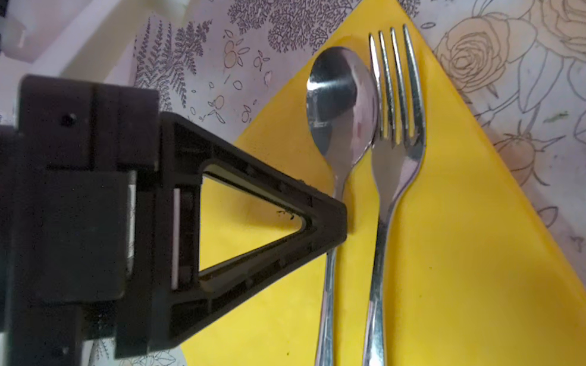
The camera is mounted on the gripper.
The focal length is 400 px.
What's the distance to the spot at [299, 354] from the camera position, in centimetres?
17.8 cm.
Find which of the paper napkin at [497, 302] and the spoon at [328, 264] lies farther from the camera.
The spoon.
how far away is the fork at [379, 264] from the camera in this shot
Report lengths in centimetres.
15.0 cm.
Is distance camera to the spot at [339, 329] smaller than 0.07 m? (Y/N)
N.
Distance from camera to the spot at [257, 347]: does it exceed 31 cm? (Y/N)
N.
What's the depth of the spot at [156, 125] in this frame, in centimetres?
10.1 cm.
